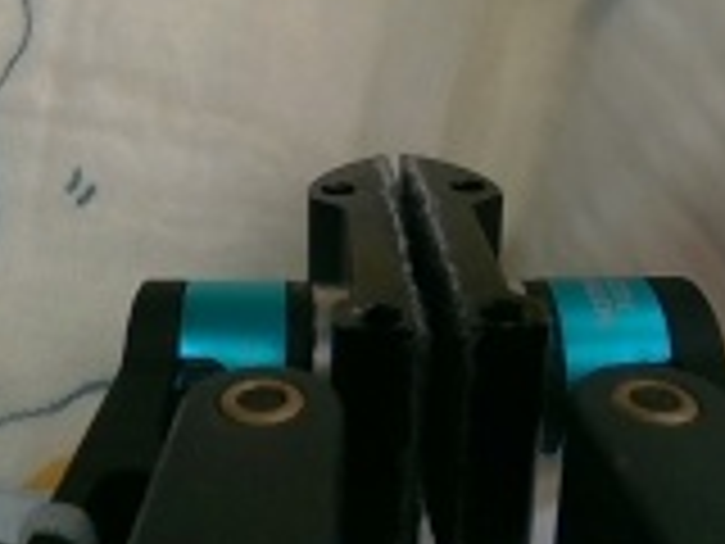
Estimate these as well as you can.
Is the surface at <582, 38> farther from the camera than the surface at <573, 315>?
Answer:
yes
Between the surface at <591, 15> and the surface at <346, 383>, which is nearer the lens?
Answer:
surface at <346, 383>
Need the farther of the surface at <455, 79> and the surface at <482, 541> from the camera.
Answer:
surface at <455, 79>
Next, the distance between the surface at <346, 383> and the surface at <482, 541>. (in centimeters) Digits only.
Answer:
1.7
From where this photo was taken, how far away is the surface at <446, 315>, in centimeters? Digits only.
Answer:
7.9
what is distance between the surface at <573, 315> and the surface at <591, 15>
(in centimeters) Digits only.
Answer:
5.4
